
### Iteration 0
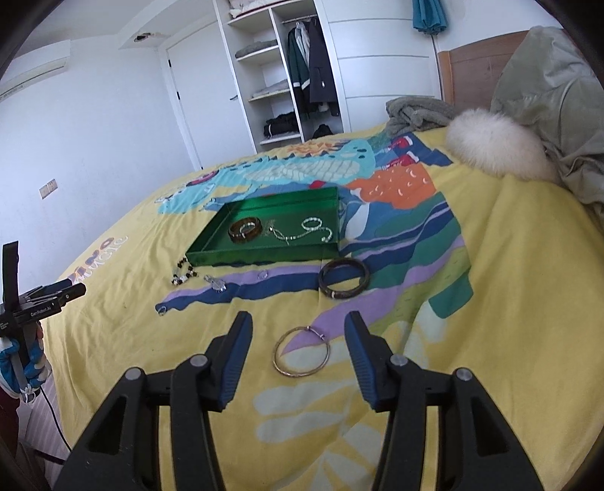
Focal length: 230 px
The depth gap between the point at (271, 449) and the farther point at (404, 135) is 52.0 cm.

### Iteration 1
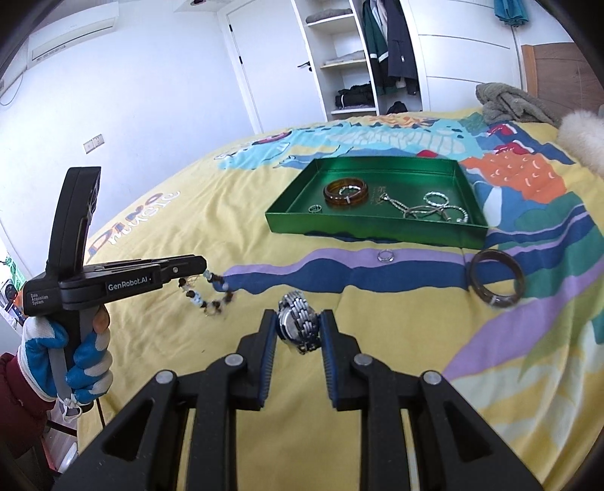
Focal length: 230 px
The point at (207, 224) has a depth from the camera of 42.7 cm.
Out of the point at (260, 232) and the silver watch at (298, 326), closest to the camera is the silver watch at (298, 326).
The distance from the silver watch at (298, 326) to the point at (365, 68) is 212.4 cm.

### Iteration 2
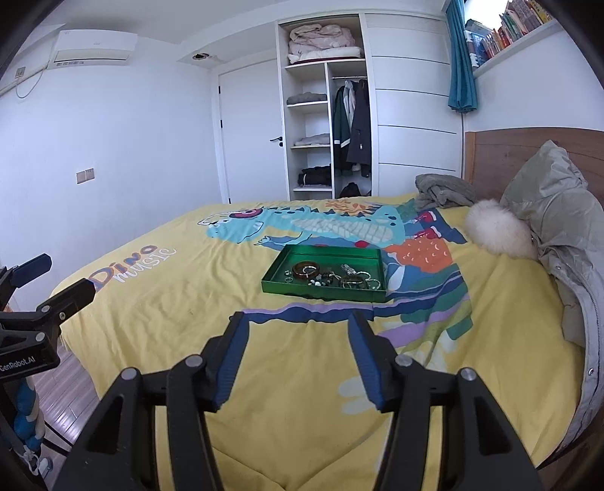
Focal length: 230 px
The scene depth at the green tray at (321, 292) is 53.5 cm.
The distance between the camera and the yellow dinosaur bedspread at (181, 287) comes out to 60.4 cm.
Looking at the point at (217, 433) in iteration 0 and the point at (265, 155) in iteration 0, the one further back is the point at (265, 155) in iteration 0.
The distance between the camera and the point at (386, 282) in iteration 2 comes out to 54.9 cm.
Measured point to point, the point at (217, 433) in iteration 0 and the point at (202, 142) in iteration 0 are 278.6 cm apart.
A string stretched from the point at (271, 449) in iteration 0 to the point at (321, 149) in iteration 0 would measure 102.2 cm.
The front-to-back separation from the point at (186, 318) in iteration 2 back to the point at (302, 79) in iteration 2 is 130.5 cm.
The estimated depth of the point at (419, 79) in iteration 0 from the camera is 104.6 cm.
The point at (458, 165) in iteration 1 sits 32.5 cm from the camera.
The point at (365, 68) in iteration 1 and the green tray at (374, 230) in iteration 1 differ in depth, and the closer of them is the green tray at (374, 230) in iteration 1.
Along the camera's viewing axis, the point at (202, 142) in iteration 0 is 230.0 cm out.
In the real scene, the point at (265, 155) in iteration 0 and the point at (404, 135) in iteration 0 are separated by 68.7 cm, point to point.
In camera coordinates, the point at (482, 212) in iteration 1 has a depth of 21.9 cm.
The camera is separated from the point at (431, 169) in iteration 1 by 37.2 cm.
